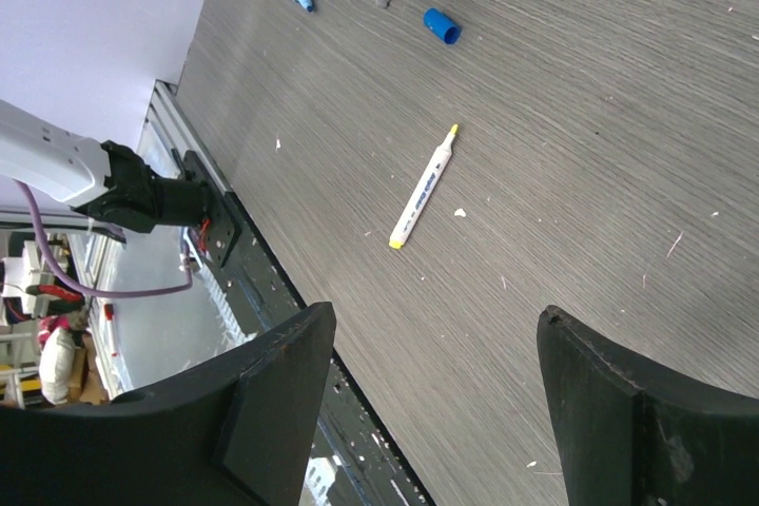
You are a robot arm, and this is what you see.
The axial distance from the jaws to the blue pen cap seen at [439, 23] is 28cm.
The forward distance from the fingertips along the gripper's axis to the white pen seen at [442, 155] is 21cm.
